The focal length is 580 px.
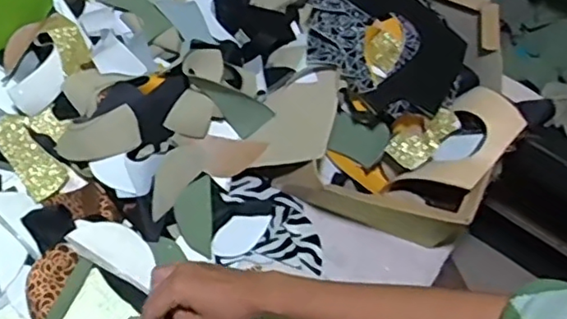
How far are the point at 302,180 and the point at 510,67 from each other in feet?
1.817

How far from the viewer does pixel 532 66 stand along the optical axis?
111.2 centimetres

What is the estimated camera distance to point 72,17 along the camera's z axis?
2.423ft

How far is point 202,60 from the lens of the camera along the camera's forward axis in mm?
719

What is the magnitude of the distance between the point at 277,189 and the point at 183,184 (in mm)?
126

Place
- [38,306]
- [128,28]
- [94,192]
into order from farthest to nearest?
1. [128,28]
2. [94,192]
3. [38,306]

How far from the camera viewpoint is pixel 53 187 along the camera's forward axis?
703 mm

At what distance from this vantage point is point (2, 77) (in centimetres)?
71.5

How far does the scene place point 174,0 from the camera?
83.3cm

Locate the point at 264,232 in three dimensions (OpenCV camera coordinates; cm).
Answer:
(-2.8, 8.6, 73.4)

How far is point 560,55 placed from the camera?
111.1 cm

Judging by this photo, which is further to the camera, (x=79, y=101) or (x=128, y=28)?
(x=128, y=28)

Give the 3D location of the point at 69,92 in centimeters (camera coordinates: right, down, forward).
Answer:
(-27.7, -8.5, 71.4)

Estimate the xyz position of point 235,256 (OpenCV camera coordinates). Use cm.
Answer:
(-6.2, 11.4, 71.9)

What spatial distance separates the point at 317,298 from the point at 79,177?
0.345 metres

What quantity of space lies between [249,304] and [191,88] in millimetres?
280

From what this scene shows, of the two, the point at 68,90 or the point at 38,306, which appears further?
the point at 68,90

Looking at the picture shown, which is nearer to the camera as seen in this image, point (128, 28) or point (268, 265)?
point (268, 265)

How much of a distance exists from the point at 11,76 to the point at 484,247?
51.70 inches

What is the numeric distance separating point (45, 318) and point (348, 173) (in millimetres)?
401

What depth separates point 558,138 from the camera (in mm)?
1049

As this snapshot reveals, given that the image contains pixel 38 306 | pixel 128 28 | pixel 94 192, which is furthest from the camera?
pixel 128 28

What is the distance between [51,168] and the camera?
704 mm
